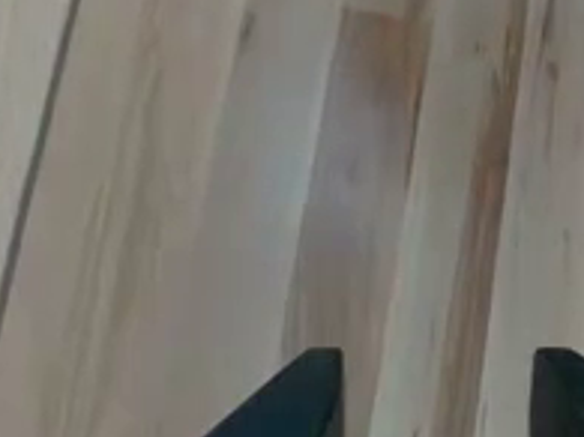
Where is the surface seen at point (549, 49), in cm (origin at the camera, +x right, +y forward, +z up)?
(12.4, 45.8, 8.1)

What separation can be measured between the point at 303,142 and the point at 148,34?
0.085 metres

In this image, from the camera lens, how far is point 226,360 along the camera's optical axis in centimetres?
40.7

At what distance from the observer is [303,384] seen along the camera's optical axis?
9.5cm

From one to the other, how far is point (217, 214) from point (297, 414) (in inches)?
13.35

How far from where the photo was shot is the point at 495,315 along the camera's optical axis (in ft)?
1.382

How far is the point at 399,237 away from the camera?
427 mm

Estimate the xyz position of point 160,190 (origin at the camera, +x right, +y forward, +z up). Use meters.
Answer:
(-0.056, 0.424, 0.012)

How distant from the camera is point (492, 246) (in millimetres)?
430

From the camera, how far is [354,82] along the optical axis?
1.459ft

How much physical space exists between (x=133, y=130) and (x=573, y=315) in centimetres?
21.1

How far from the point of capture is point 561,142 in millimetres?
446

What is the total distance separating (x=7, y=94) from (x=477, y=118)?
237 millimetres

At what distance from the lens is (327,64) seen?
446 mm

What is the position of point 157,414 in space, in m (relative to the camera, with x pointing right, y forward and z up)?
(-0.054, 0.399, -0.080)

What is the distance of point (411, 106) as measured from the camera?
0.444m

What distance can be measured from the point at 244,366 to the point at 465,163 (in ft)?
0.445

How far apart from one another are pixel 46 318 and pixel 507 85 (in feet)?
0.758
